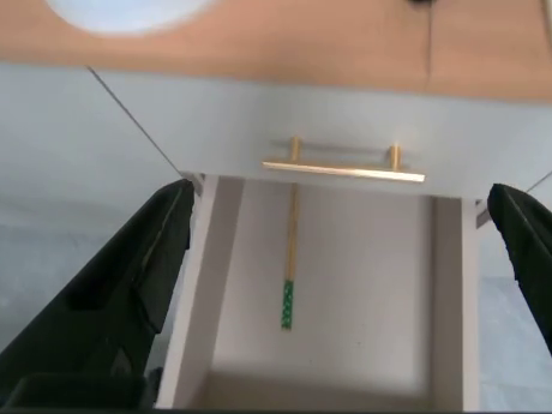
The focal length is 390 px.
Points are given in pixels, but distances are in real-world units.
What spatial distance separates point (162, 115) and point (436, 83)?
0.218m

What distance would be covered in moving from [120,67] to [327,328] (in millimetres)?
441

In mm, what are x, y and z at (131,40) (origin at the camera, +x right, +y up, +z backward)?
(-97, 113, -274)

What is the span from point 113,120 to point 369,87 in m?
0.226

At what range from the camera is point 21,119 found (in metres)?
0.376

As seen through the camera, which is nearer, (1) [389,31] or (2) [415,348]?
(1) [389,31]

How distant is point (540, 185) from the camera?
14.78 inches

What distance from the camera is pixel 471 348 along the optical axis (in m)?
0.418

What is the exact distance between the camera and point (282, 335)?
58.0 centimetres

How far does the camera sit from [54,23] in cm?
28.8

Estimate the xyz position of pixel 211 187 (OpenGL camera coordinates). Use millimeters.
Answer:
(-80, 24, -507)

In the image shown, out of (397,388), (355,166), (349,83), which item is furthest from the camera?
(397,388)

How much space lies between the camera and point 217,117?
12.88 inches

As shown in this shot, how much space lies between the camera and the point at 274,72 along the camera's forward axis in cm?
25.7

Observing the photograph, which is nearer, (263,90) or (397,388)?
(263,90)

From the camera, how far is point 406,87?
0.815ft

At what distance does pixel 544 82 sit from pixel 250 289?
1.538 ft

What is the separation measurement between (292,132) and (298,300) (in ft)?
1.069

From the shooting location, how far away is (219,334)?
1.939 ft

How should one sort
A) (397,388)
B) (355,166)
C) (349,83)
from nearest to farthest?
(349,83)
(355,166)
(397,388)

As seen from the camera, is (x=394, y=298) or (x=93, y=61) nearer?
(x=93, y=61)

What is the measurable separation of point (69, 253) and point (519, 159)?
41.64 inches

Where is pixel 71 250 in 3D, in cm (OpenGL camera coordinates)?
(-52.3, -11.1, -106.5)
